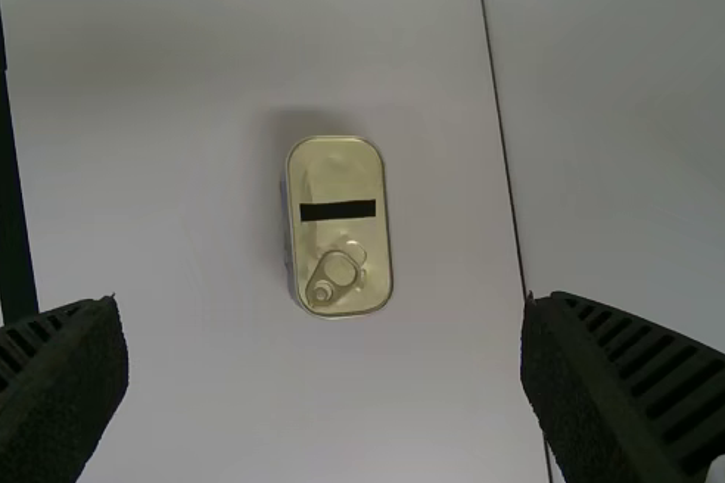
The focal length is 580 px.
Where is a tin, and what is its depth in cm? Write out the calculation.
Position in the image: (339, 231)
Opposite edges: (329, 136), (343, 315)
Apparent size = sqrt((343 - 329)^2 + (315 - 136)^2) = 180 px
Actual size ≈ 9.9 cm
Depth = focal length * actual size / apparent size = 580 * 9.9 / 180 = 31.9 cm
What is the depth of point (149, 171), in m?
0.338
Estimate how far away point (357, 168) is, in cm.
32.5
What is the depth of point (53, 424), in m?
0.086
